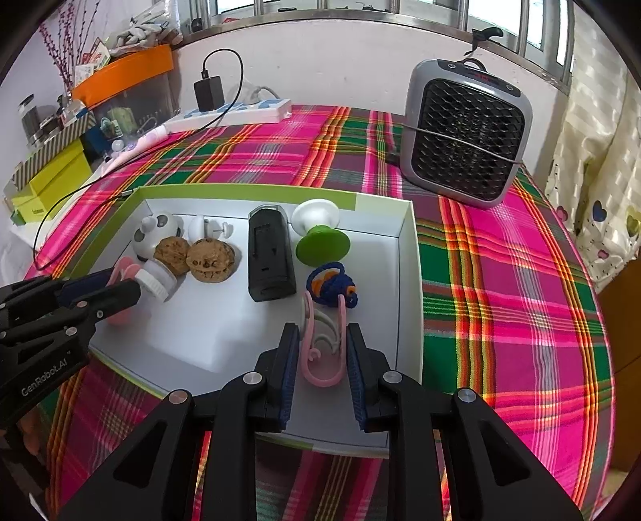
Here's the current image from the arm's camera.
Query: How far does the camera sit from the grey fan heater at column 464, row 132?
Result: 15.8 centimetres
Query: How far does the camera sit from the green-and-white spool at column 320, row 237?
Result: 14.0 centimetres
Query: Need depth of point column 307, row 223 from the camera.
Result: 15.3 centimetres
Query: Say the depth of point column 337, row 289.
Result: 13.4 centimetres
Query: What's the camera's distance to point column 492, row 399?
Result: 10.4 centimetres
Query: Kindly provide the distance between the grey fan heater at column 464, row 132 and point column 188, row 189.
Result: 23.7 centimetres
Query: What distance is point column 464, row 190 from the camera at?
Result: 19.2 centimetres
